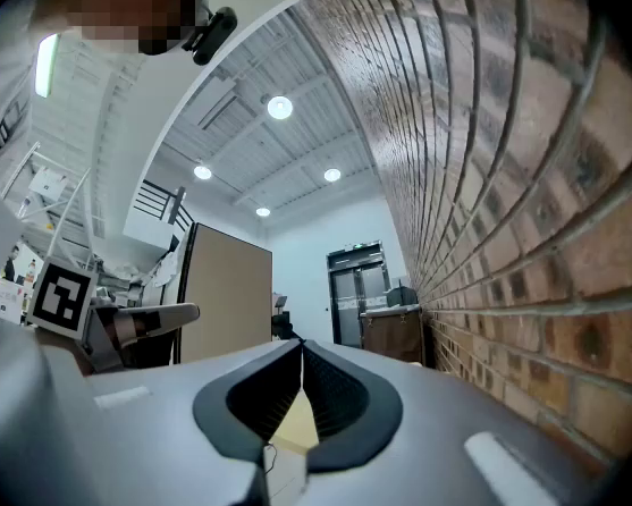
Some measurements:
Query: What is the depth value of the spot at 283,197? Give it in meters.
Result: 6.69
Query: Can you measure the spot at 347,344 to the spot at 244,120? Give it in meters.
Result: 6.73
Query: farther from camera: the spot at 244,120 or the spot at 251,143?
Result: spot at 251,143
